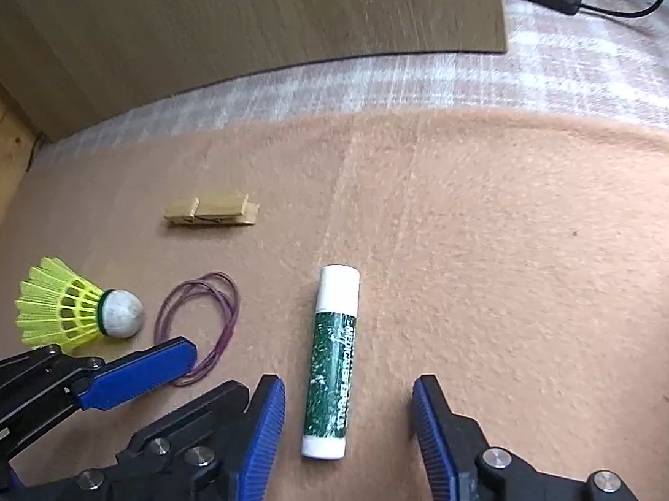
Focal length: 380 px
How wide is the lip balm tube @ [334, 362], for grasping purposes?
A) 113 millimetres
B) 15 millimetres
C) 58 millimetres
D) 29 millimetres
B) 15 millimetres
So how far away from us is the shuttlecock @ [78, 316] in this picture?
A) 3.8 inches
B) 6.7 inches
B) 6.7 inches
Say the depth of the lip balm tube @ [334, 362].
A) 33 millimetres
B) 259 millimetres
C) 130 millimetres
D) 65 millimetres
C) 130 millimetres
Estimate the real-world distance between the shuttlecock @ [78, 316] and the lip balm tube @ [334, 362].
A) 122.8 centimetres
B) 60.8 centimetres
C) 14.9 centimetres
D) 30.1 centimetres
C) 14.9 centimetres
